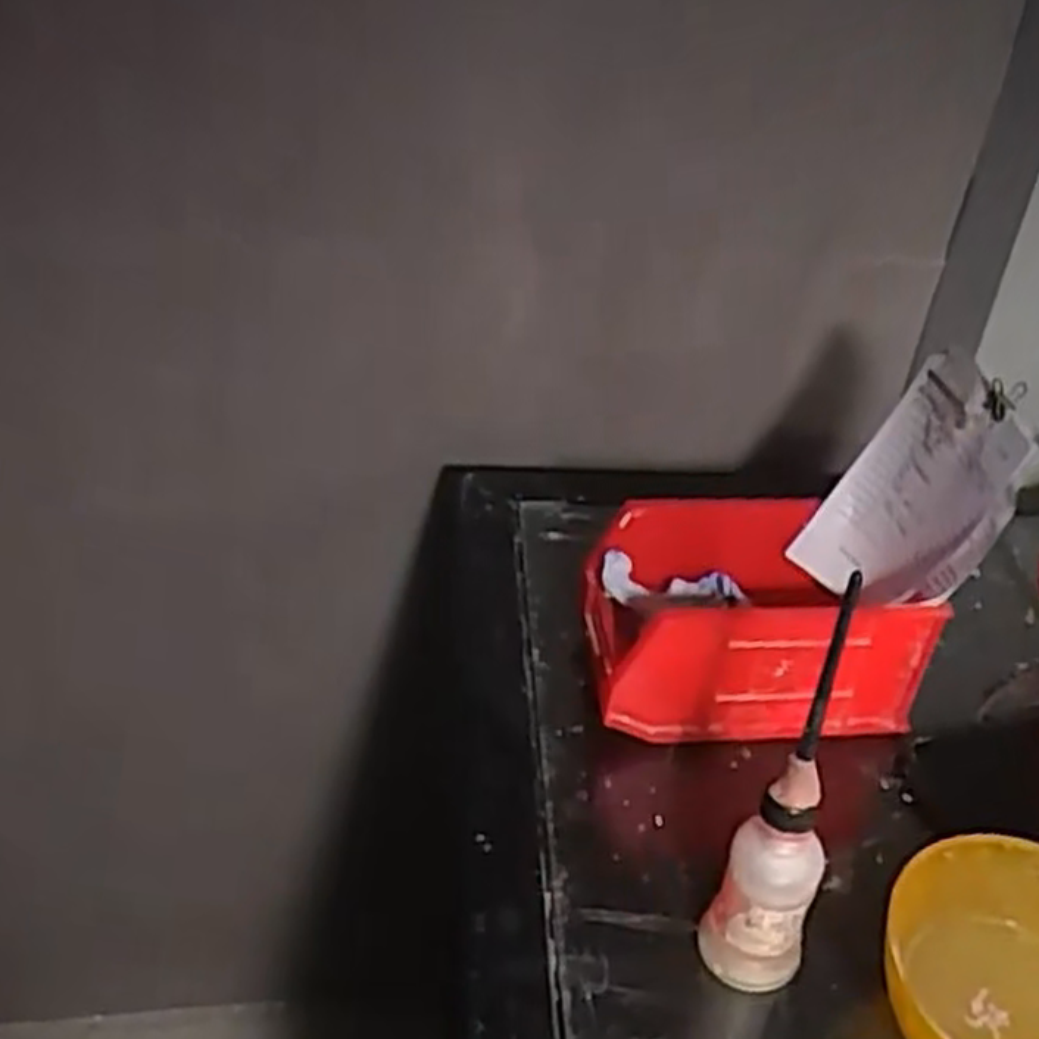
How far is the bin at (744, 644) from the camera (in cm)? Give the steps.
Edge pixels: (581, 614), (953, 614)
Actual size parallel to the image plane ~ 20.0 cm
Size in pixels = 953 - 581 = 372 px
Focal length ~ 1110 px
Depth = focal length * actual size / size in pixels = 1110 * 20.0 / 372 = 59.7 cm
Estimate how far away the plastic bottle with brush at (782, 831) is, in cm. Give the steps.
Edge pixels: (853, 572), (744, 993)
Actual size parallel to the image plane ~ 17.2 cm
Size in pixels = sqrt((853 - 744)**2 + (993 - 572)**2) = 435 px
Depth = focal length * actual size / size in pixels = 1110 * 17.2 / 435 = 43.9 cm
